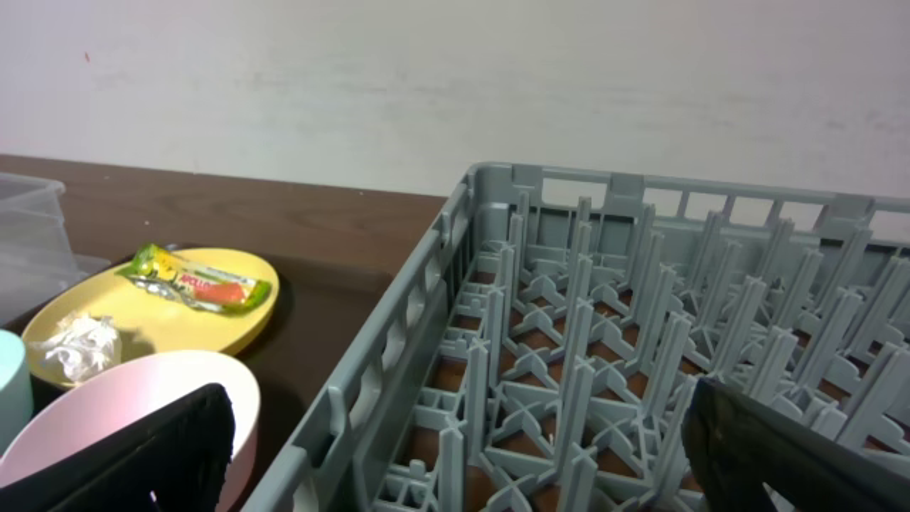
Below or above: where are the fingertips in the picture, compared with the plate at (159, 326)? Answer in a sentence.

In the picture, the fingertips are below the plate at (159, 326).

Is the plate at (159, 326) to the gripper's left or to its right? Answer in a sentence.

To reach the plate at (159, 326), the hand has to go left.

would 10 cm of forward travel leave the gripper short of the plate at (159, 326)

Yes

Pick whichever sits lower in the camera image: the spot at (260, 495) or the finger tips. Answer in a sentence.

The spot at (260, 495) is lower in the camera image.

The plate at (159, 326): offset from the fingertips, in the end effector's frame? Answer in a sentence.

Using the gripper's own axes, the move from the fingertips to the plate at (159, 326) is 24.3 cm left, 14.2 cm down and 24.8 cm forward.

